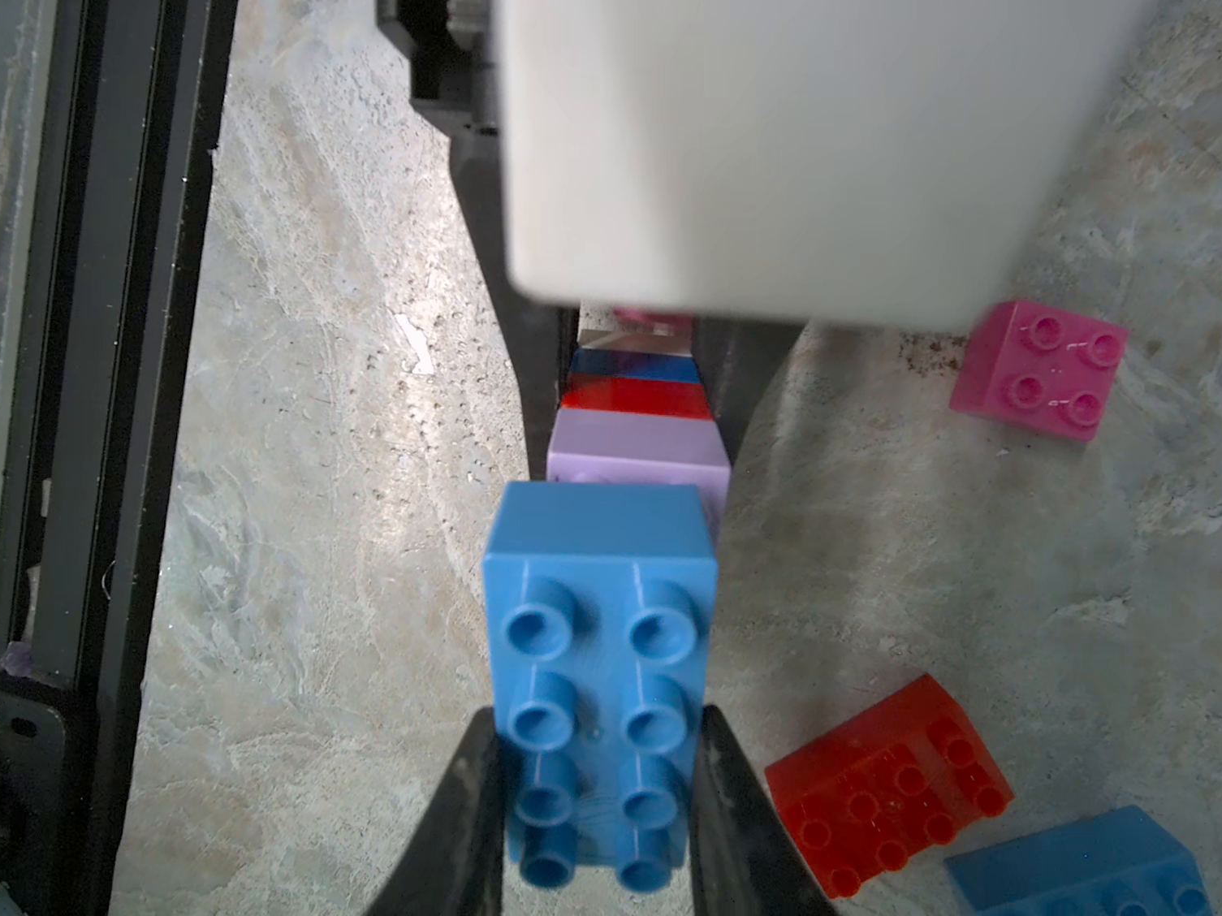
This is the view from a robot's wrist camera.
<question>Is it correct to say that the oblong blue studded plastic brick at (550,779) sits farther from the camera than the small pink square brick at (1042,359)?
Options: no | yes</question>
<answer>no</answer>
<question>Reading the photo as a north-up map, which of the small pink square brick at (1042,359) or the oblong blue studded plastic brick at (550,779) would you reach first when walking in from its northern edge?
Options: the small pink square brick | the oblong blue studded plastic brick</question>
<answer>the small pink square brick</answer>
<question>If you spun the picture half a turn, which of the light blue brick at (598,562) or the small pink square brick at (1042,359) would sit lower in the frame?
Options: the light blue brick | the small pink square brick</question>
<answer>the small pink square brick</answer>
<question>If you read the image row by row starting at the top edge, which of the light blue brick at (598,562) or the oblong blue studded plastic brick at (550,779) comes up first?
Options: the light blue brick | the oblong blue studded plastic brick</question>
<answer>the light blue brick</answer>
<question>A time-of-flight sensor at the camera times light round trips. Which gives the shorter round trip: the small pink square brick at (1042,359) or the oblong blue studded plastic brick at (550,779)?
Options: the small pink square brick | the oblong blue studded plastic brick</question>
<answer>the oblong blue studded plastic brick</answer>
